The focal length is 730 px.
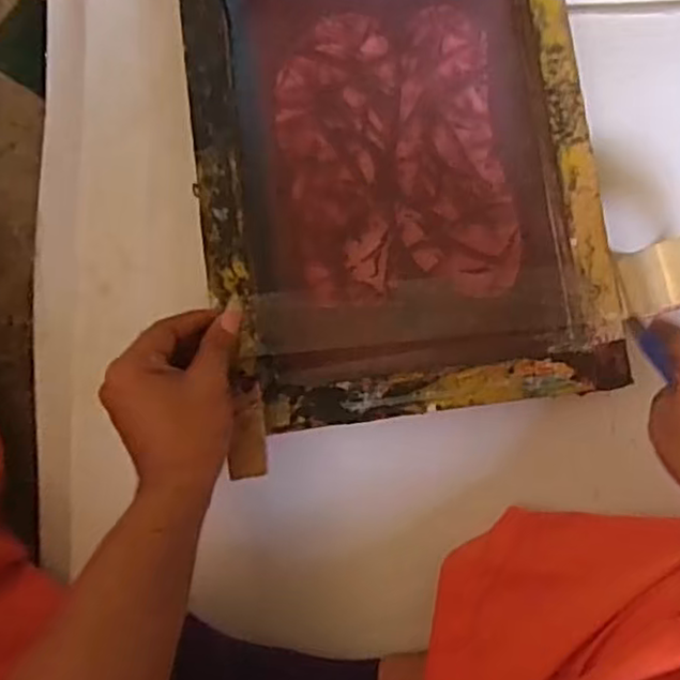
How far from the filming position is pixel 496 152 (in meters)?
0.605

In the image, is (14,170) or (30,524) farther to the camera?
(14,170)

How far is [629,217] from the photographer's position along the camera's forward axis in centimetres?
61.0

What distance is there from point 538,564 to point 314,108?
1.318 feet

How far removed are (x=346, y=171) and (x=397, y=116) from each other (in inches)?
2.53

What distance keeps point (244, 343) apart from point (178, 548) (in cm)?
15.7

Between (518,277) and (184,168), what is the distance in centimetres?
27.6

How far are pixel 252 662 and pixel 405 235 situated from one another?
34.0cm

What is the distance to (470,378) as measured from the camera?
0.550m

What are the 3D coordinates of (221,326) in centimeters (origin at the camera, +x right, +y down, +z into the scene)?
(-8.0, -1.0, 54.1)

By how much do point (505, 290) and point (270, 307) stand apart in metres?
0.188

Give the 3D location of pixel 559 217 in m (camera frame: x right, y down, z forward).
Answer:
(0.185, -0.102, 0.591)

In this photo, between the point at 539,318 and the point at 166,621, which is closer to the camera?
the point at 166,621

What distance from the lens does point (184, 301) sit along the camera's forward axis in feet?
1.956

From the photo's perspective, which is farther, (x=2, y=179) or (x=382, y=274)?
(x=2, y=179)

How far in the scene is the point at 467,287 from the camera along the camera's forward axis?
0.590 metres

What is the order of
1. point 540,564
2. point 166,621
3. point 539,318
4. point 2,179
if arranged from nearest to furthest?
point 166,621 → point 540,564 → point 539,318 → point 2,179

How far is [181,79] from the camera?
0.596 meters

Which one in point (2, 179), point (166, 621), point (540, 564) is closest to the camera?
point (166, 621)

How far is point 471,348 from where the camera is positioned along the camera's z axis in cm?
58.6

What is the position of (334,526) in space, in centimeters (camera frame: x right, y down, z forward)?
(-0.1, 15.2, 60.7)

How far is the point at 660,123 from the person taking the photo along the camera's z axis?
62.3cm

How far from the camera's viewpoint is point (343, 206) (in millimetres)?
605
